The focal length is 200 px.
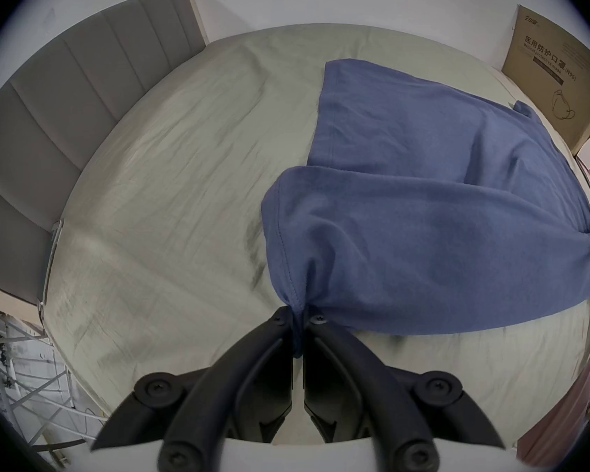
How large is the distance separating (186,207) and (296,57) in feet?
1.165

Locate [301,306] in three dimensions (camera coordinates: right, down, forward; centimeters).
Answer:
(0.4, 4.0, 11.0)

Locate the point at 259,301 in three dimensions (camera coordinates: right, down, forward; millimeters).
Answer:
(-22, 41, 120)

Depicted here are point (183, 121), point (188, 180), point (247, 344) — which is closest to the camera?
point (247, 344)

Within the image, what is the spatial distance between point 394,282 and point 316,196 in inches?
3.35

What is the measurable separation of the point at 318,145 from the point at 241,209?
0.090 meters

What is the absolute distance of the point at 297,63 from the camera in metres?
0.264

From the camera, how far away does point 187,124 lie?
0.725 ft

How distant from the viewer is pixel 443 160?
150 mm

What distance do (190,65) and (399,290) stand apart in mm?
719

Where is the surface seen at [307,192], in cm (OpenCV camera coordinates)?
(1.0, -3.4, 15.1)

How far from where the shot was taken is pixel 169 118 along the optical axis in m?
0.242

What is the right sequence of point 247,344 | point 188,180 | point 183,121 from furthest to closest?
point 183,121, point 188,180, point 247,344

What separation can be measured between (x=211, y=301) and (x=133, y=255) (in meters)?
0.102

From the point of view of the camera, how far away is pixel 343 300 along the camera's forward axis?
0.123 meters

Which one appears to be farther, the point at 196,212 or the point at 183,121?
the point at 183,121

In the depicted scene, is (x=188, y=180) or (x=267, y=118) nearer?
(x=188, y=180)

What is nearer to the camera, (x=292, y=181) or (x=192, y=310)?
(x=192, y=310)

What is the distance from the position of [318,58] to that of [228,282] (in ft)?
1.313

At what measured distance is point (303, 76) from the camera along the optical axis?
23.6 centimetres

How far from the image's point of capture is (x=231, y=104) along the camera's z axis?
8.75 inches

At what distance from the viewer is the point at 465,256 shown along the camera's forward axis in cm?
11.3

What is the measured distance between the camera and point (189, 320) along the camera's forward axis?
4.67 inches
